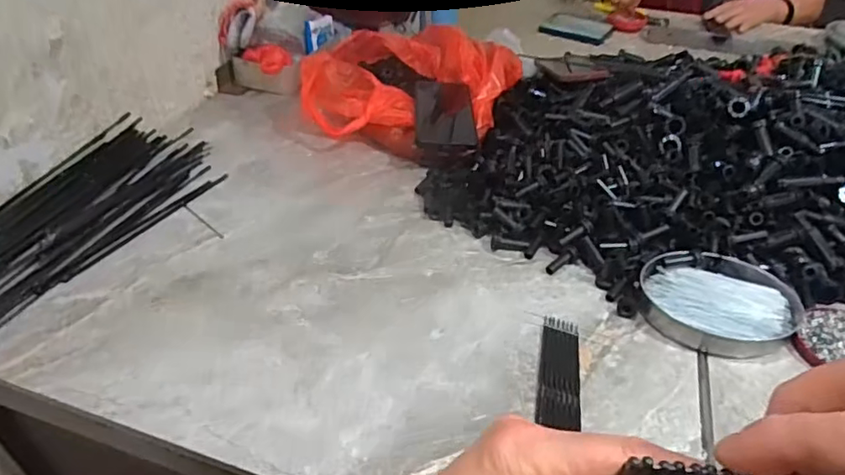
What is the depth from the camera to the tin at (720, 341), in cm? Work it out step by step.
Edges: (638, 278), (800, 324)
Physical span parallel to the image plane ≈ 15.5 cm
Span in pixels = √((800 − 638)² + (324 − 278)²) = 168 px
Focal length ≈ 570 px
Depth = focal length × physical span ÷ span in pixels = 570 × 15.5 ÷ 168 = 52.6 cm
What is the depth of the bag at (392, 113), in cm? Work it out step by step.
Edges: (300, 77), (522, 77)
Physical span parallel to the image plane ≈ 30.7 cm
Span in pixels = 522 − 300 = 222 px
Depth = focal length × physical span ÷ span in pixels = 570 × 30.7 ÷ 222 = 78.8 cm
